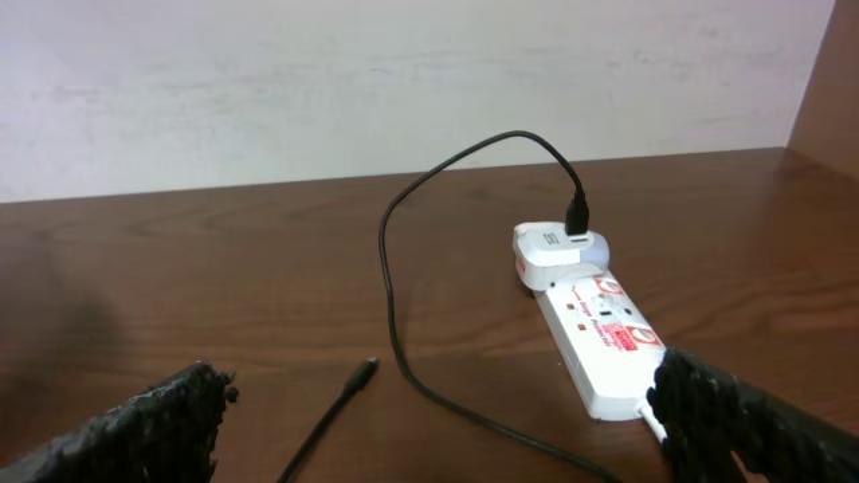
Prompt: If the wrist camera were rolled a full turn about its viewing axis before the shot, which side of the plug @ x=363, y=372 would the white socket strip @ x=605, y=329 appear on, left or right?
Response: right

Prompt: To crop this photo so the plug @ x=363, y=372 stays in but the white socket strip @ x=605, y=329 is cut off, which side should I trim from, left or right?
Response: right

